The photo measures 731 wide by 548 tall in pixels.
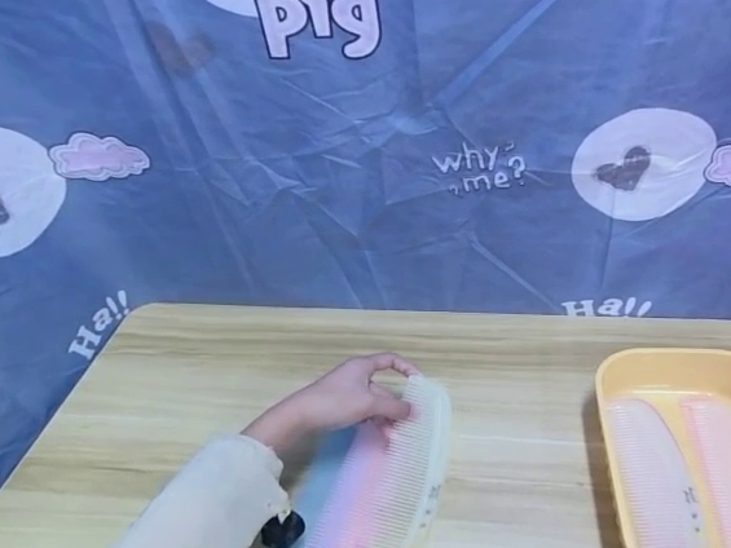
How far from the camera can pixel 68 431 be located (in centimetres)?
63.9

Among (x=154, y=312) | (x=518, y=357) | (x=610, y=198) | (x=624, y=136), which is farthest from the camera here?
(x=154, y=312)

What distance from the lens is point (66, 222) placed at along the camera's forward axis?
65.1 centimetres

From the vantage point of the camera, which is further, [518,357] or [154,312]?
[154,312]

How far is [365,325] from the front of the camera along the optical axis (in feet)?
2.33

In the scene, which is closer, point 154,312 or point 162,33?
point 162,33

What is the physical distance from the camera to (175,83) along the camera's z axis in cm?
53.7

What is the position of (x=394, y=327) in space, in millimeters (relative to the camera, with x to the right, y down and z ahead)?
(35, 70, 698)

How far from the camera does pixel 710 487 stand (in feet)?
1.56

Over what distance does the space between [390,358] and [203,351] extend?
0.24 meters

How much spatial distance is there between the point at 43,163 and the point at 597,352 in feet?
1.95

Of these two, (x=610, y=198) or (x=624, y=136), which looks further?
(x=610, y=198)

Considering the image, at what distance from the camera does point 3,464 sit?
0.62m

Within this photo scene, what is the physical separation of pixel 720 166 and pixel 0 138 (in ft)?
2.11

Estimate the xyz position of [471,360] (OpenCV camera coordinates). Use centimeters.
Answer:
(11.5, 10.5, 63.8)

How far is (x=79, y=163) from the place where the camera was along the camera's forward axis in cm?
61.7

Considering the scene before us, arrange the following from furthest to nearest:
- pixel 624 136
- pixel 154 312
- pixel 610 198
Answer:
1. pixel 154 312
2. pixel 610 198
3. pixel 624 136

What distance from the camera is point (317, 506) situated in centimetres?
52.6

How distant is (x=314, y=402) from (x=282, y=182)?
0.795 ft

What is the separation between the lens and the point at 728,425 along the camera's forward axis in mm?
512

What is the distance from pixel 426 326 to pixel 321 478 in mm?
230

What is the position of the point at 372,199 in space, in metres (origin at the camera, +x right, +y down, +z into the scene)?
(0.008, -0.083, 0.607)

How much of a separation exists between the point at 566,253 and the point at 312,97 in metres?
0.31
